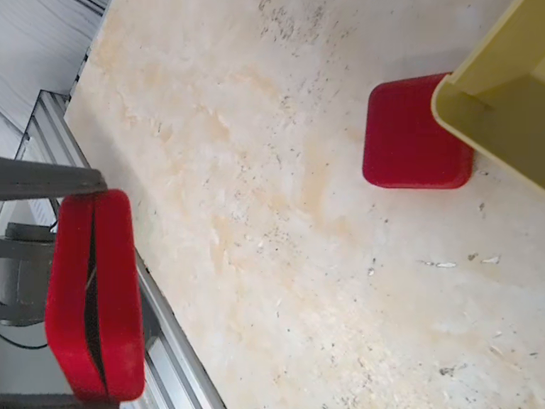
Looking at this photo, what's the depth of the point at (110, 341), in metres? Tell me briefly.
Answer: The point at (110, 341) appears at a camera distance of 0.138 metres.
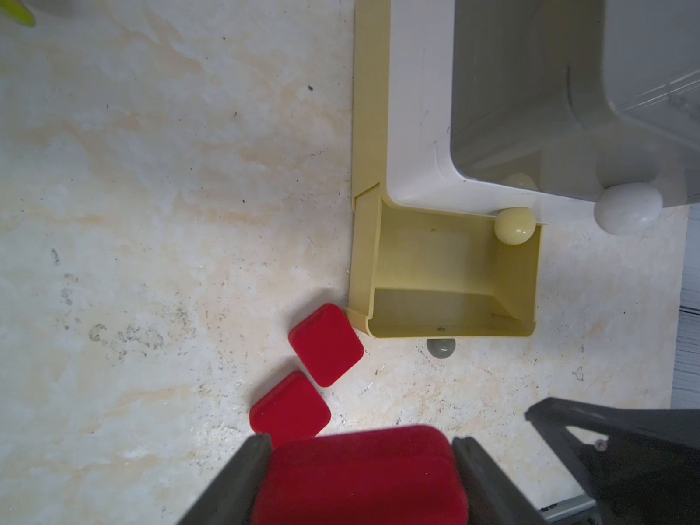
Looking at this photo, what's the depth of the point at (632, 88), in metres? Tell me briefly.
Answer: The point at (632, 88) appears at a camera distance of 0.100 metres.
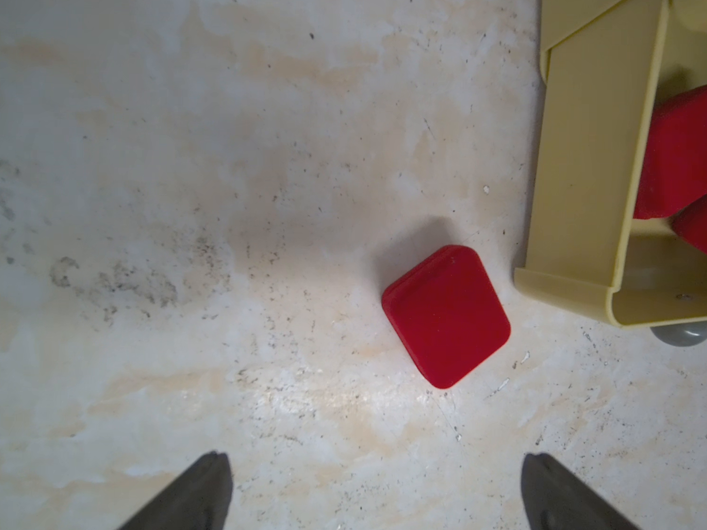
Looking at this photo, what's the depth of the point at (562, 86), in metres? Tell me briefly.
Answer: The point at (562, 86) appears at a camera distance of 0.158 metres.
